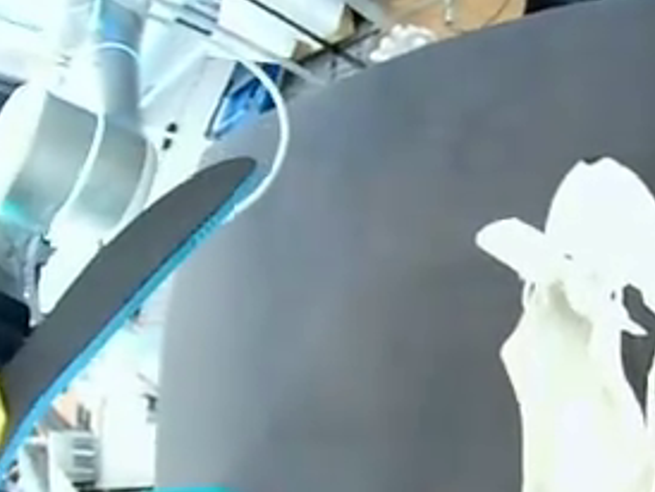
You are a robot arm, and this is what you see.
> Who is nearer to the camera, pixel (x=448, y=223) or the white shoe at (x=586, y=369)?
The white shoe at (x=586, y=369)
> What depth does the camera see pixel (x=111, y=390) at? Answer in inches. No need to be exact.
92 in
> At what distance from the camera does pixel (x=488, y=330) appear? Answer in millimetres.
445 mm
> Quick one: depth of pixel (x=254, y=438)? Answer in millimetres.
692 mm
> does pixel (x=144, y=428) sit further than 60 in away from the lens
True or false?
True
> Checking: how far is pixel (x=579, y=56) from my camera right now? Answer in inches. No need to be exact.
18 in
